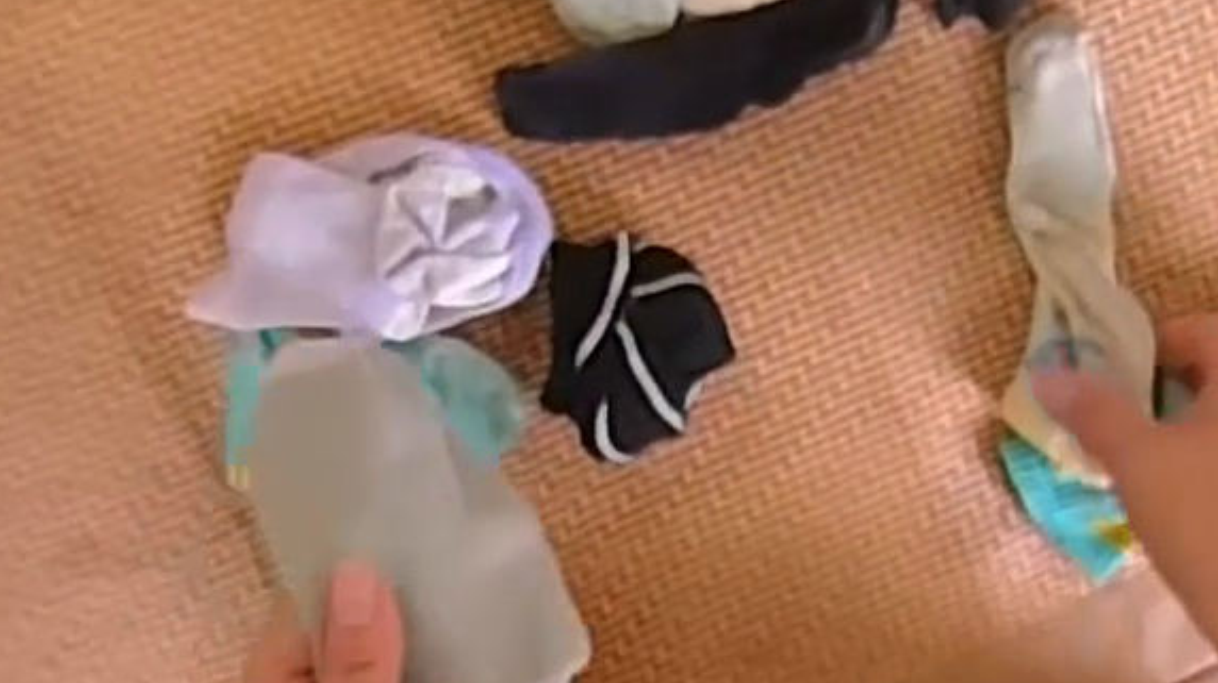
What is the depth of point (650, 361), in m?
0.496
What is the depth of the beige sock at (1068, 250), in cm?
53.0
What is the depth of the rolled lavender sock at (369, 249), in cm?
49.8
